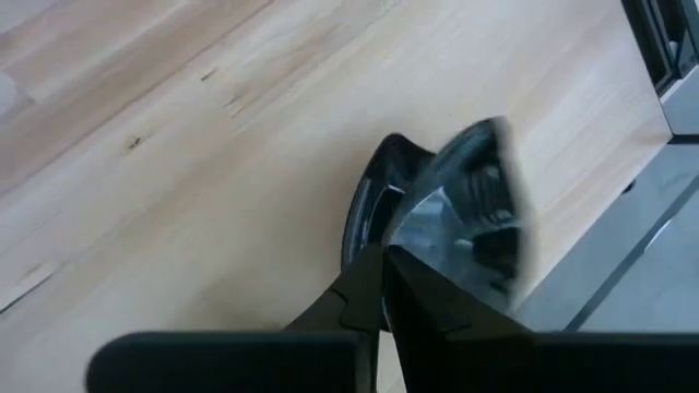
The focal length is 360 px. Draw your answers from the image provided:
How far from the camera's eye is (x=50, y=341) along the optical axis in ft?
0.474

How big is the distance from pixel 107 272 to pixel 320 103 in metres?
0.120

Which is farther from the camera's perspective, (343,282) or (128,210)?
(128,210)

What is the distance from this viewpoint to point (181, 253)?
0.158m

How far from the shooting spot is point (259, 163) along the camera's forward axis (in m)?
0.165

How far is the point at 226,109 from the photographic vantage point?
294 mm

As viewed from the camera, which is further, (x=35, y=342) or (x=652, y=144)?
(x=652, y=144)

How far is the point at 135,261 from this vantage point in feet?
0.499

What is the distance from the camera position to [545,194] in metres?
0.228

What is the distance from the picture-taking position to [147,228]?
15.2cm

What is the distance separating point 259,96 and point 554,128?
0.225 metres

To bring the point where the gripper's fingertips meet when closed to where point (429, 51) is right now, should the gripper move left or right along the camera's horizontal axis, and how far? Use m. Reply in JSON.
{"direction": "right", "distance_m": 0.032}

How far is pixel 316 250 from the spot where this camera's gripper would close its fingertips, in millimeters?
76

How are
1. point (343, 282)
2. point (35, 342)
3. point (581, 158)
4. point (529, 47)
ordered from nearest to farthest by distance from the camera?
point (343, 282) → point (35, 342) → point (529, 47) → point (581, 158)

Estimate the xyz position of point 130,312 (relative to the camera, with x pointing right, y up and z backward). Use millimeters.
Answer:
(-96, -50, -154)

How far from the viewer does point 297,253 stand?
0.177 m

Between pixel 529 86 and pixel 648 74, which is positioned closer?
pixel 529 86

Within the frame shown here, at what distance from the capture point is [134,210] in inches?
11.00

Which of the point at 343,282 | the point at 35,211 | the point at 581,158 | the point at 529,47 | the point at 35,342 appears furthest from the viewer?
the point at 35,211

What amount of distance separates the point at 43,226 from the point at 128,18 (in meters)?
0.167

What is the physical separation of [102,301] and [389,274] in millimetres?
130

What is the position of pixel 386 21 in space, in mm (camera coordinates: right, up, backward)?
(18, 89, -177)

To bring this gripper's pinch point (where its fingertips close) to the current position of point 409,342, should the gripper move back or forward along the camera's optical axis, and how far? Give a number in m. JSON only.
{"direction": "back", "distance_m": 0.028}

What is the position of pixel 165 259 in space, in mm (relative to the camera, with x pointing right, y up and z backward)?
(-82, -27, -156)

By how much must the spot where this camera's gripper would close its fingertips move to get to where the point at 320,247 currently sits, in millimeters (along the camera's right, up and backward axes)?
(-25, -7, -71)

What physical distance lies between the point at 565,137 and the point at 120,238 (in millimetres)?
255

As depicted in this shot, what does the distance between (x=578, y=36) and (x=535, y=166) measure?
0.086m
